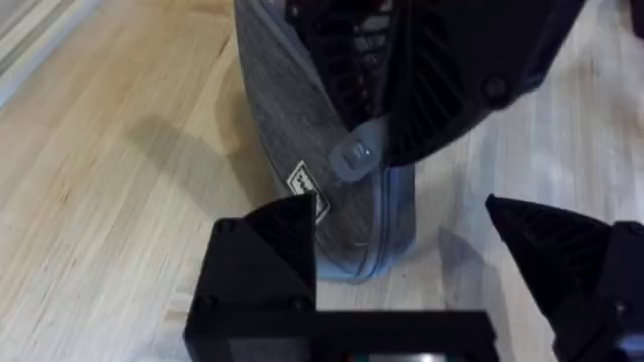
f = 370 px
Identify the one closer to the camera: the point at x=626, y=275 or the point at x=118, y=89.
the point at x=626, y=275
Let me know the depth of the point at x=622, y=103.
about 33.7 cm
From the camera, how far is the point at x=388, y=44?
about 13.1 cm
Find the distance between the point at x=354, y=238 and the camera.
about 19.7 cm
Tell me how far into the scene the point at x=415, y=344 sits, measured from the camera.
about 10.3 cm
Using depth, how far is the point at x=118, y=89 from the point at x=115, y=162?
about 7.0 cm
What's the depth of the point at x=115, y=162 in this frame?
about 28.3 cm
